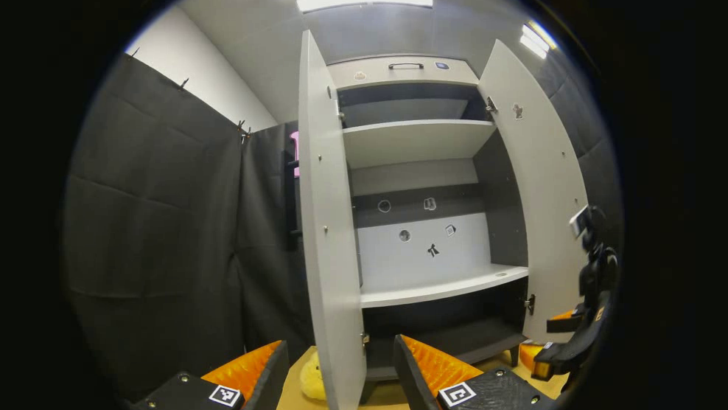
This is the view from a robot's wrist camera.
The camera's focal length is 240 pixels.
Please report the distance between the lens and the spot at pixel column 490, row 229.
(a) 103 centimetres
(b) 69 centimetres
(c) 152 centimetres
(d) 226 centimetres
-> b
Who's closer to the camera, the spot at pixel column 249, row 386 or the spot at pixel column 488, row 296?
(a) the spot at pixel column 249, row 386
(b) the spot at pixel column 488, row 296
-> a
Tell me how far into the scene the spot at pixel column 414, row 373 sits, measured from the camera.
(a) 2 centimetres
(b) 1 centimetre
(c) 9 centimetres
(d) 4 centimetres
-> c
